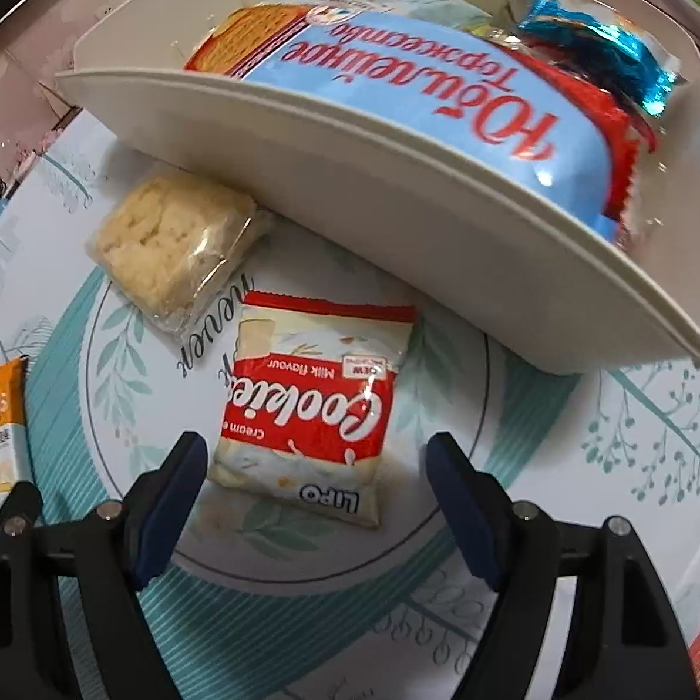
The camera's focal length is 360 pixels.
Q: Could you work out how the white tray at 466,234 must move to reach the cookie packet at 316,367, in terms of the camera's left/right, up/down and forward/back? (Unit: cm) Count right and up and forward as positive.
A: [-3, -3, 5]
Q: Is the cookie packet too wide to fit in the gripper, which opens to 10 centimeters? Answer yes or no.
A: No
